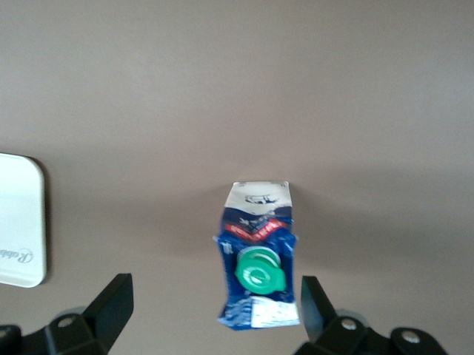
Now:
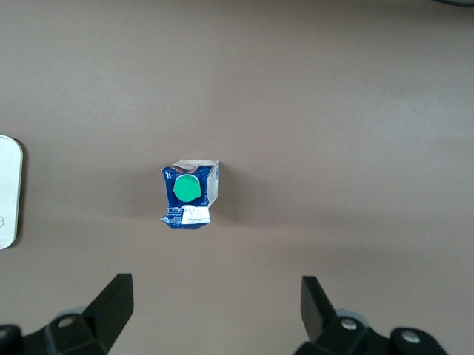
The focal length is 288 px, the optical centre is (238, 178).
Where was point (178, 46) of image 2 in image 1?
[228, 20]
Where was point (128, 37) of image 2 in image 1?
[159, 12]
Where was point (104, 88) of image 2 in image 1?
[132, 87]
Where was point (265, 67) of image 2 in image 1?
[361, 40]
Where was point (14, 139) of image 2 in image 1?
[30, 158]
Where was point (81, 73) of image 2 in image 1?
[102, 69]
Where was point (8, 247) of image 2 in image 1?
[39, 284]
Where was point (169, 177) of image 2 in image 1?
[229, 251]
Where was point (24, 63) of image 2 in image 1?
[33, 61]
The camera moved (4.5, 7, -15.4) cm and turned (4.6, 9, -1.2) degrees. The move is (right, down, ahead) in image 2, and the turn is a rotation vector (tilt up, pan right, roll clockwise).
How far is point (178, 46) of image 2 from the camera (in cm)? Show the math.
Match in image 1: (228, 20)
Lens distortion: small
Corrected for the turn = (228, 20) rotated by (-4.6, -9, 1.2) degrees = (186, 46)
Disparity in x = 186 − 178 = 8 px, too small to triangulate
Estimated depth ≈ 51.8 cm
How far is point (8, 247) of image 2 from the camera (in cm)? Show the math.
Match in image 1: (39, 284)
Lens distortion: small
Corrected for the turn = (39, 284) rotated by (-4.6, -9, 1.2) degrees = (-49, 323)
Disparity in y = 323 − 247 = 76 px
Pixels from centre = 323 − 178 = 145 px
Depth = (focal length × move down − pixels from centre × move ahead) / disparity = (288 × 7 − 145 × (-15.4)) / 76 = (2016 − (-2233)) / 76 = 4249 / 76 = 55.9 cm
